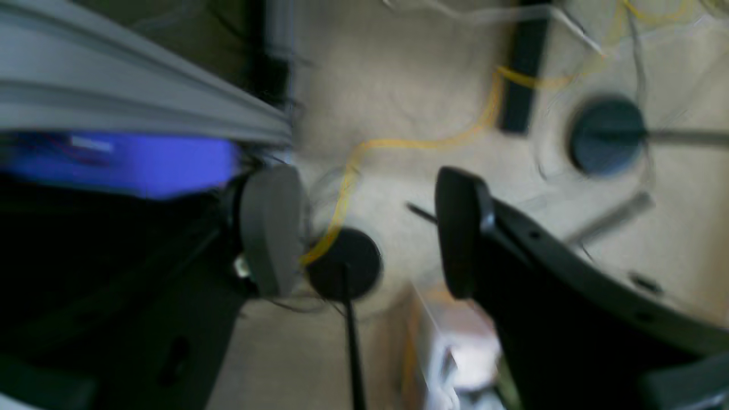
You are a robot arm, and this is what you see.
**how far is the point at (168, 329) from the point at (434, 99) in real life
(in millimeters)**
848

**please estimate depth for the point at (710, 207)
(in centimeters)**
95.9

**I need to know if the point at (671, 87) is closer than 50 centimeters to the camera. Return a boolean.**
false

